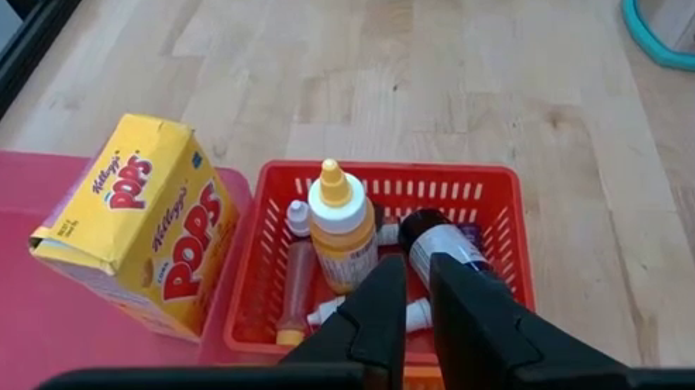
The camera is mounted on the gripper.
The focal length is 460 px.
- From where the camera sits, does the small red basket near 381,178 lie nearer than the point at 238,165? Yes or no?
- Yes
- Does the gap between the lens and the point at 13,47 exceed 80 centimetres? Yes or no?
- No
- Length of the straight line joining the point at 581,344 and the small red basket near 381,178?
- ~21.5 centimetres
